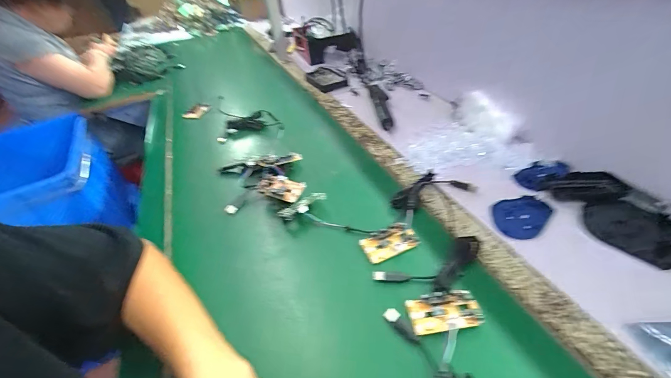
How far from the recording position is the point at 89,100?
1.147 meters

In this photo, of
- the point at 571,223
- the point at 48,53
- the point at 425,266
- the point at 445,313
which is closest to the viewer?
the point at 445,313

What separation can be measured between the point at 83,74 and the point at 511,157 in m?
1.475

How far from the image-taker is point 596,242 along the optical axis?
426 millimetres

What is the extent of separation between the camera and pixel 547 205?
0.483 m

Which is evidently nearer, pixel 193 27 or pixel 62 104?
pixel 62 104

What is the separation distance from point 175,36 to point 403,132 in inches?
85.15

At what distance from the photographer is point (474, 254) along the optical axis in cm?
41.1

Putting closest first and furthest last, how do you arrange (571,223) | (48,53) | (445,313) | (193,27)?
(445,313)
(571,223)
(48,53)
(193,27)

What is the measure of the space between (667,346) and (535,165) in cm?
33.5

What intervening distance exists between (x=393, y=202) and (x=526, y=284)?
0.218 metres

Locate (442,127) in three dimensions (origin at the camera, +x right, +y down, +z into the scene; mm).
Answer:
(249, -143, 690)

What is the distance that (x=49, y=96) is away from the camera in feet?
3.689

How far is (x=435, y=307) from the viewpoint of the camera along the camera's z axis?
1.183 feet

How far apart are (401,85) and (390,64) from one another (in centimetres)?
13.1

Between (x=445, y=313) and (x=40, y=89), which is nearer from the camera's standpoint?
(x=445, y=313)

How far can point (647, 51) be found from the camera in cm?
45.1

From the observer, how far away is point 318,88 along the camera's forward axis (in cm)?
95.4

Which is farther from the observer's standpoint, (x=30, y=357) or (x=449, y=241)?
(x=449, y=241)

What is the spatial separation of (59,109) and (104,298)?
4.102ft

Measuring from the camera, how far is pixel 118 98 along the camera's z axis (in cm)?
117.1

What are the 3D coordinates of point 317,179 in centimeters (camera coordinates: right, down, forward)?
(-3.6, -1.9, 60.8)

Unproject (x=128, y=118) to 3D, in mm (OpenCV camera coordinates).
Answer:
(-831, -285, 1191)
